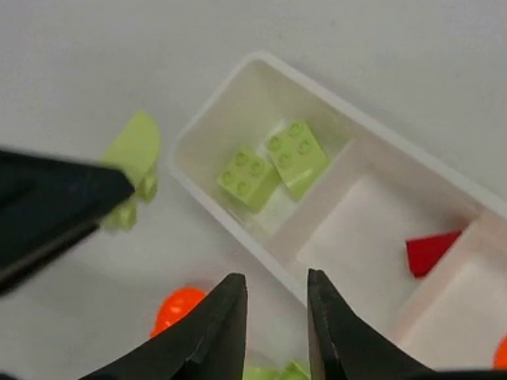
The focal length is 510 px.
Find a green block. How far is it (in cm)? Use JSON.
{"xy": [296, 153], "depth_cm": 33.2}
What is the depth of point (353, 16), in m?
0.383
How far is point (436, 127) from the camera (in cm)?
32.7
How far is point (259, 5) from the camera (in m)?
0.426
